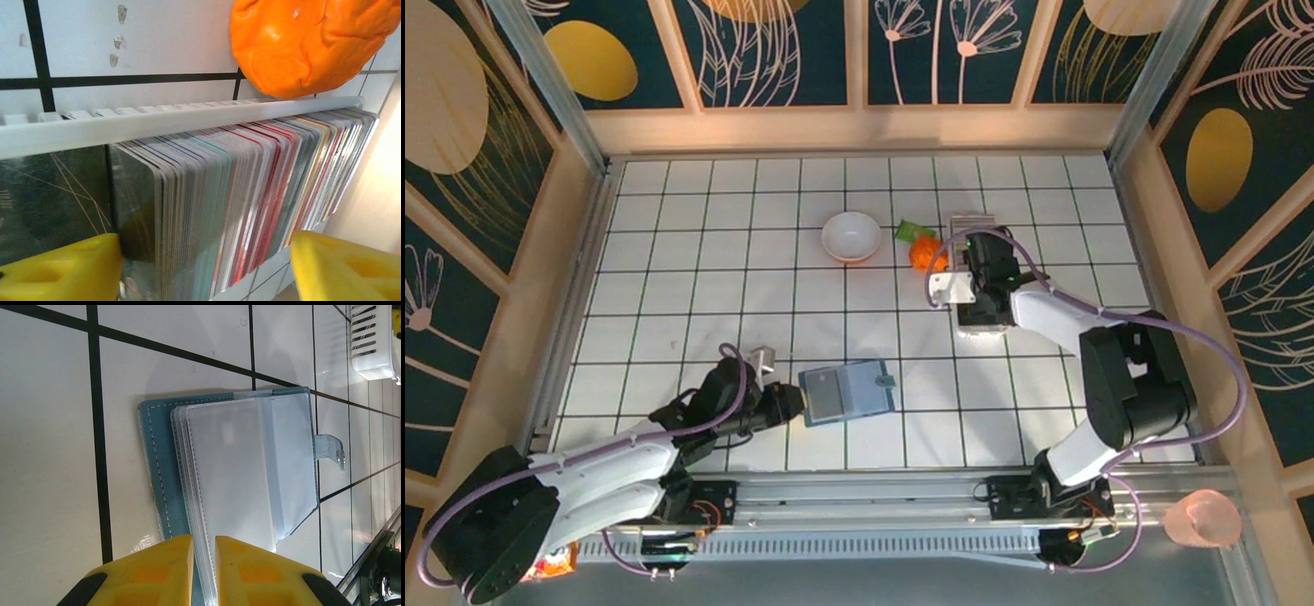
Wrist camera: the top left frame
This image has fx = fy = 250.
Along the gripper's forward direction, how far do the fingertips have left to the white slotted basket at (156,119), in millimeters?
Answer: About 6 mm
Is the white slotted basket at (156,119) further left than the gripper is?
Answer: Yes
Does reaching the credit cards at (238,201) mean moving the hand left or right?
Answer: Right
